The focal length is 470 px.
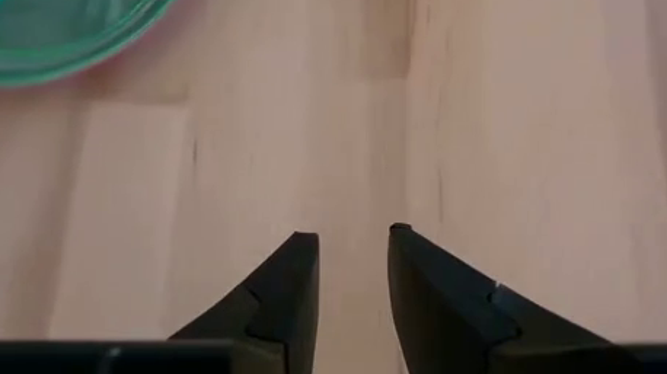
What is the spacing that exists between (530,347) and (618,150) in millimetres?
177

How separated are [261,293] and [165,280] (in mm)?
119

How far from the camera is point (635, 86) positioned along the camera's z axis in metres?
0.209

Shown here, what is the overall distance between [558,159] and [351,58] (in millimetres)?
96

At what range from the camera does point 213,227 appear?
182 mm

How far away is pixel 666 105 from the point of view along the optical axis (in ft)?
0.683

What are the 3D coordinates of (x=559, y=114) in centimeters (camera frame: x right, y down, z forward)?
(9.6, -3.1, 20.3)

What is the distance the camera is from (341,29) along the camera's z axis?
0.202m

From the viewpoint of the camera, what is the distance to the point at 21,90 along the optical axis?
0.606ft

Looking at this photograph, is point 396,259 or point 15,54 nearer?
point 396,259

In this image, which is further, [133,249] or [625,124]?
[625,124]

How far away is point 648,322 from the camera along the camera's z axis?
19.0cm

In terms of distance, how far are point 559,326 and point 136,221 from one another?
0.513 ft

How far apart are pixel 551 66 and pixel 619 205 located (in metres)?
0.065

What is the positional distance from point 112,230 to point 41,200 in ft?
0.101

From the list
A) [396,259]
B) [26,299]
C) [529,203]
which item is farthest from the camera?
[529,203]

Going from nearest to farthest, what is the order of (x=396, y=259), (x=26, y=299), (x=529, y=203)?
1. (x=396, y=259)
2. (x=26, y=299)
3. (x=529, y=203)

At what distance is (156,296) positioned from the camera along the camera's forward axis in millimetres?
175

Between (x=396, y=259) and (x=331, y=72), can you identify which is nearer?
(x=396, y=259)

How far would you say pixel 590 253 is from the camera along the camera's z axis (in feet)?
0.633

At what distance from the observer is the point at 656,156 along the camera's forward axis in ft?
0.667

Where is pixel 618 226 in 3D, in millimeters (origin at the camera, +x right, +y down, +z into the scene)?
(115, 16, 196)

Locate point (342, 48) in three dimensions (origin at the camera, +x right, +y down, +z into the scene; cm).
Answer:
(0.4, -5.9, 20.0)
